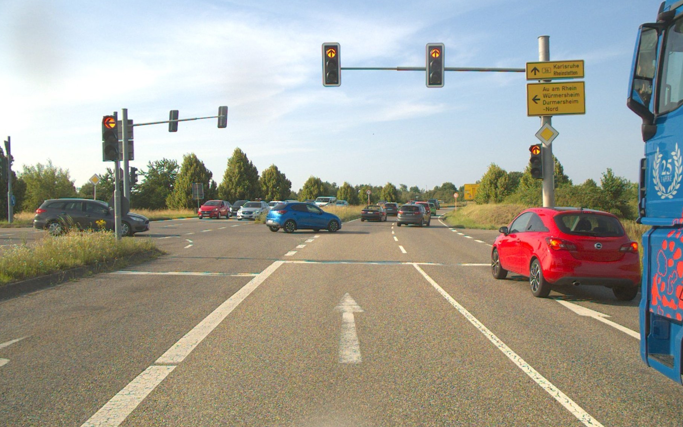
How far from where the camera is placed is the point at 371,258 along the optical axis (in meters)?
17.1

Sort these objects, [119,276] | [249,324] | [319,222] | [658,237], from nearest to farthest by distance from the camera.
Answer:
[658,237]
[249,324]
[119,276]
[319,222]

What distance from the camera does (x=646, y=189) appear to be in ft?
16.8

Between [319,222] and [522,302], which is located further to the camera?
[319,222]

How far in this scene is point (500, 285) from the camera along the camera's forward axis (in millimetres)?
11850

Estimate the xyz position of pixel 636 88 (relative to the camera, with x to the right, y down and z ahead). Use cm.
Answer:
(231, -94, 472)

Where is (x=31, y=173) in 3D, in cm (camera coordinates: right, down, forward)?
(-3950, -487, 7837)

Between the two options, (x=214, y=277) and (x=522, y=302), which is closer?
(x=522, y=302)

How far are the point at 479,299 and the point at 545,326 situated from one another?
2011 mm

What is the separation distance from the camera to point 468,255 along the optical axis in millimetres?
18188

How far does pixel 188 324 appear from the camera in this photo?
7.68 m

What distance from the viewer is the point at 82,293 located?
10.2 m

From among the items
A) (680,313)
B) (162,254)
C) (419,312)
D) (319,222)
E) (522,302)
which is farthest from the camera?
(319,222)

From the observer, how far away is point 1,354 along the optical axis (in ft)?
19.9

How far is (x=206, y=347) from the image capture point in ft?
21.5

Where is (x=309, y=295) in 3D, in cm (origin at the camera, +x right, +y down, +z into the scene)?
(-54, 131, 1030)

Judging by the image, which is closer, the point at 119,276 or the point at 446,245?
the point at 119,276

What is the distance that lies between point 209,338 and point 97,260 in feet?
24.4

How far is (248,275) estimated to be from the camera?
42.3ft

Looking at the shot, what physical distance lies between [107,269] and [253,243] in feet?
29.3

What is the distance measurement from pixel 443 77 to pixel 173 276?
41.4 ft

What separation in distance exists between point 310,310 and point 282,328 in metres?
1.14

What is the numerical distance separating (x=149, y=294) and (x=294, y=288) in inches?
98.9
